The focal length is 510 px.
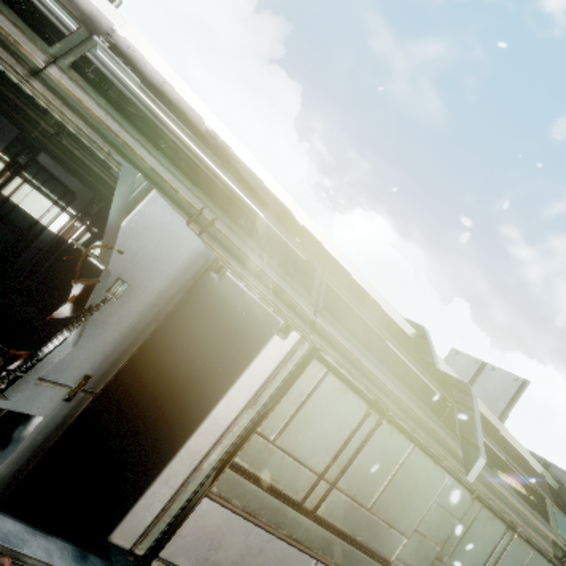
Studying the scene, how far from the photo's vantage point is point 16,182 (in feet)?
37.9

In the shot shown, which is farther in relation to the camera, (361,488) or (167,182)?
(361,488)

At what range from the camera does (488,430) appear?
1072 centimetres

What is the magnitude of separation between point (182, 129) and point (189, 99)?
2.17 metres

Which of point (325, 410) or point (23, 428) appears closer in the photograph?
point (23, 428)

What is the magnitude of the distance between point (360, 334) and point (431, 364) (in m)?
2.34

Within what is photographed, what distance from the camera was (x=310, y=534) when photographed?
592 cm

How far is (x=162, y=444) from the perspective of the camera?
5140 millimetres

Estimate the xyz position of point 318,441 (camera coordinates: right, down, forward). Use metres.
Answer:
(0.42, 1.77, 5.71)

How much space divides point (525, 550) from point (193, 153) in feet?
25.4

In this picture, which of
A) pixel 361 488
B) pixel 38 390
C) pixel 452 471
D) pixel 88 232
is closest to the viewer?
pixel 38 390

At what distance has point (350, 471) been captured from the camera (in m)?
5.98

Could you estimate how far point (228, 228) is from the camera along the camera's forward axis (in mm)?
5469

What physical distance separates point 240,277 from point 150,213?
62.0 inches

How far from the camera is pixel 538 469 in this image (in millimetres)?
12602

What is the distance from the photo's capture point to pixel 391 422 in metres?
6.10

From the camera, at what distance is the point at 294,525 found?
5801 millimetres

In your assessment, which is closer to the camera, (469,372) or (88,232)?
(88,232)

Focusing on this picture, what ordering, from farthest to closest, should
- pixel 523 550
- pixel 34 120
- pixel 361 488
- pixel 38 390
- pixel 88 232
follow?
pixel 88 232, pixel 34 120, pixel 523 550, pixel 361 488, pixel 38 390

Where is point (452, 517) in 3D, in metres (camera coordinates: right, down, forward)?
(2.36, 3.24, 6.89)

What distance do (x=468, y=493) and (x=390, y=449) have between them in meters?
1.73

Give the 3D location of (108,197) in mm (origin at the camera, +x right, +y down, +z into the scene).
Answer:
(-3713, -1854, 11415)

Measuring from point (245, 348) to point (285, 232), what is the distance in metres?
1.70
